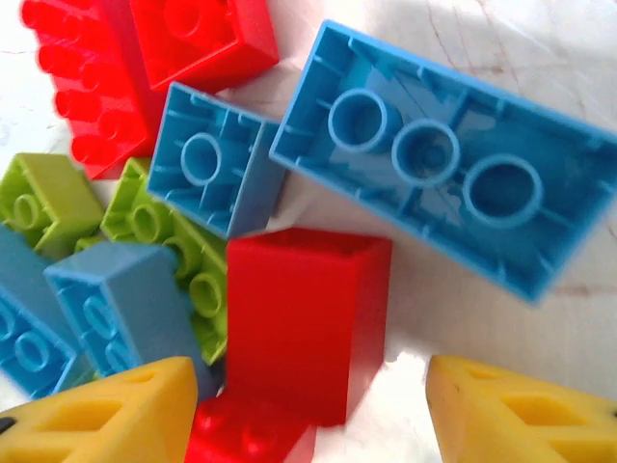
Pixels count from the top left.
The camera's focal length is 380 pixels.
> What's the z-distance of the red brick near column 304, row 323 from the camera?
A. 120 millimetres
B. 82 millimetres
B.
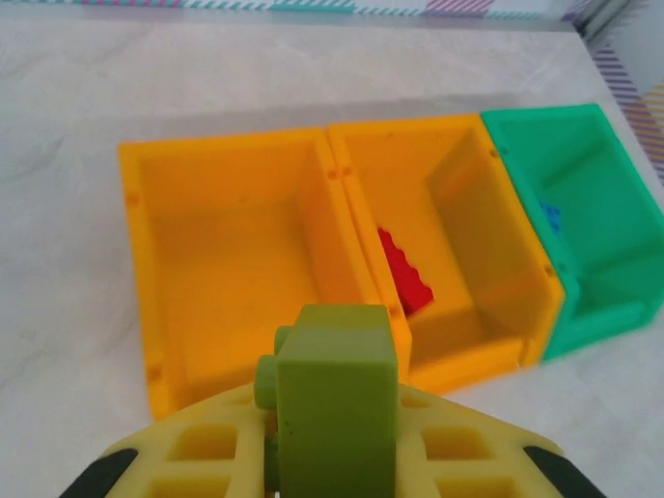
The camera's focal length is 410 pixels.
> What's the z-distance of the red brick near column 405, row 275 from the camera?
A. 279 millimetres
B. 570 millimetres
A.
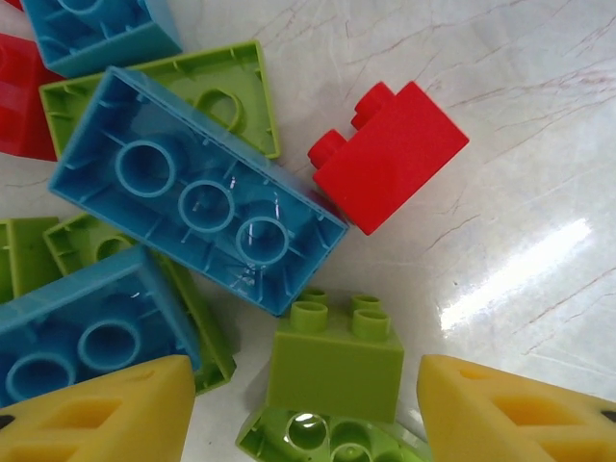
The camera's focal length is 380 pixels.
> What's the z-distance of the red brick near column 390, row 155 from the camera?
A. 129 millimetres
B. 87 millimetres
B.
